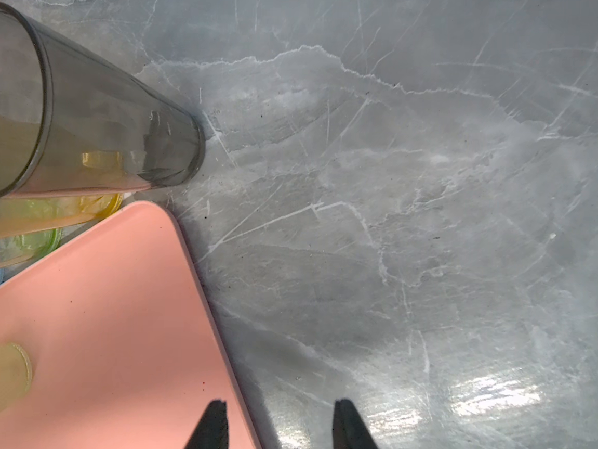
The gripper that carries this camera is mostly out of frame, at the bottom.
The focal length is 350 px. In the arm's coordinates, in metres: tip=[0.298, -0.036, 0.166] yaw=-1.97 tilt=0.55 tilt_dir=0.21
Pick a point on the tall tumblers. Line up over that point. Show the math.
Tall tumblers: at (15, 123)
Going straight down, the gripper lands at: (364, 296)
Gap right in the image ≈ -0.186 m
Gap up in the image ≈ 0.101 m
Image right, in the arm's axes = (cos(yaw), sin(yaw)) = (cos(-1.97), sin(-1.97)) = (-0.389, -0.921)
Image up, in the arm's axes = (-sin(yaw), cos(yaw)) = (0.921, -0.389)
Move = gap right × image right + gap up × image up = -0.186 × (-0.389, -0.921) + 0.101 × (0.921, -0.389) = (0.165, 0.132) m
Goal = tip + move = (0.298, -0.036) + (0.165, 0.132) = (0.463, 0.096) m
Distance to move = √(0.165² + 0.132²) = 0.211 m
Lined up before moving (within 0.02 m)? 0.211 ≥ 0.02, so no
